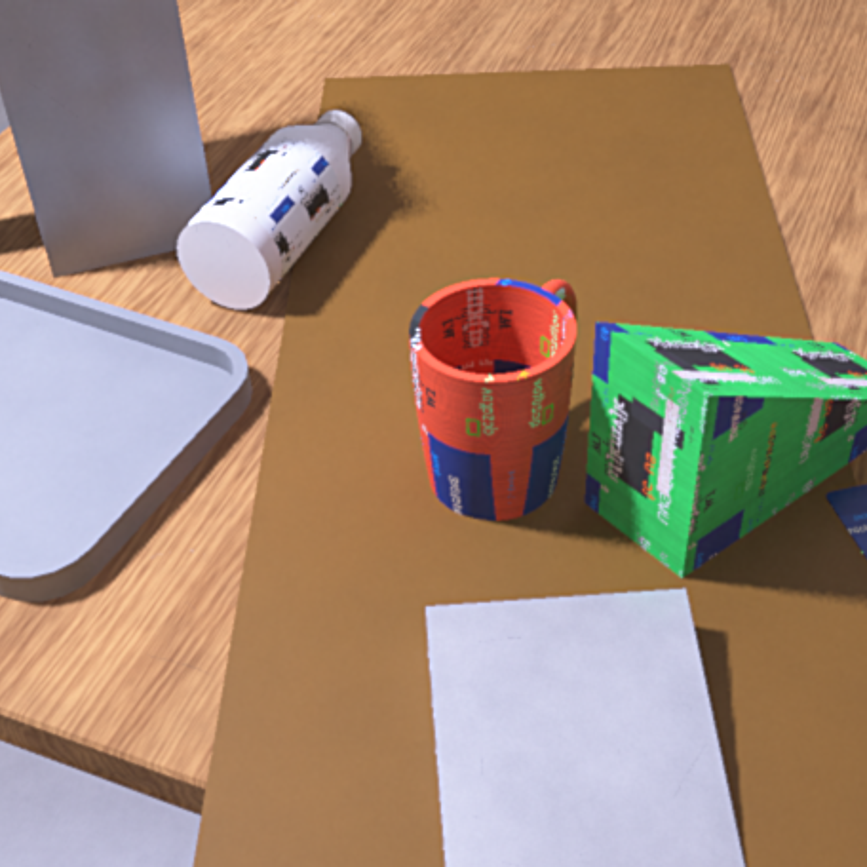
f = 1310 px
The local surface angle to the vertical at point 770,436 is 0°.
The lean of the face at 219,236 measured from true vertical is 0°.
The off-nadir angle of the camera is 48°.
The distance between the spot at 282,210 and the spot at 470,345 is 0.170 meters.
